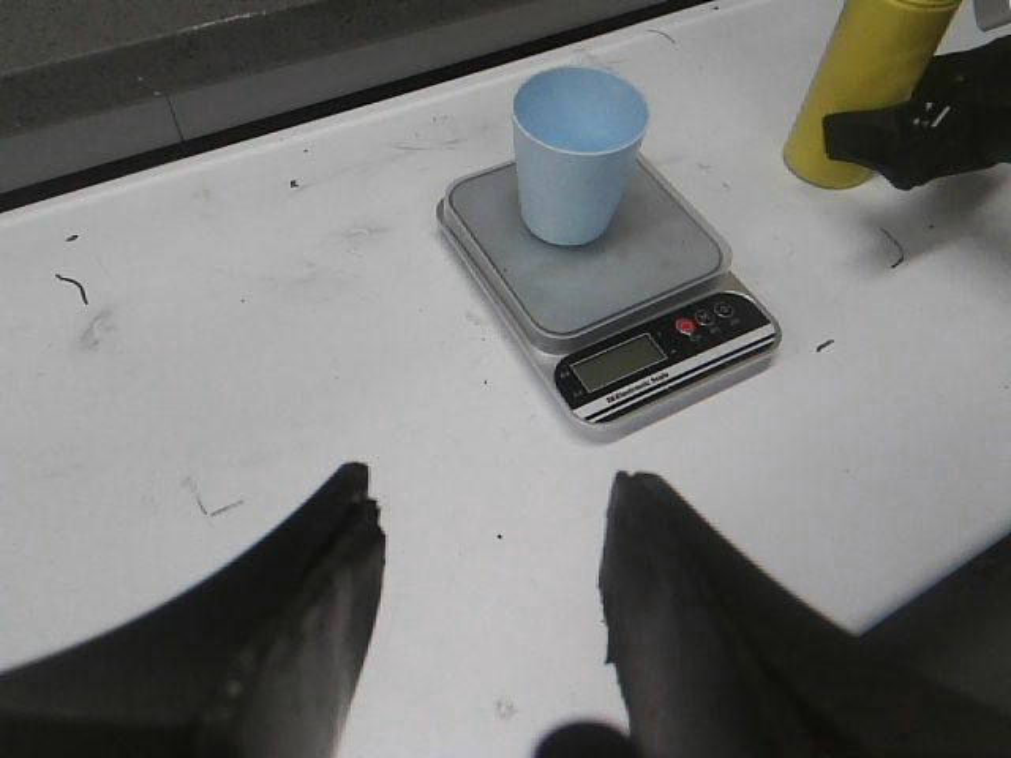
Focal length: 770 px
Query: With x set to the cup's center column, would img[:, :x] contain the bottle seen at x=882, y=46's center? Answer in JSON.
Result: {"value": "no"}
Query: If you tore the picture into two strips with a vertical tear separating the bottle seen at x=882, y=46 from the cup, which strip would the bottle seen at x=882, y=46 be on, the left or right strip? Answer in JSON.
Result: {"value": "right"}
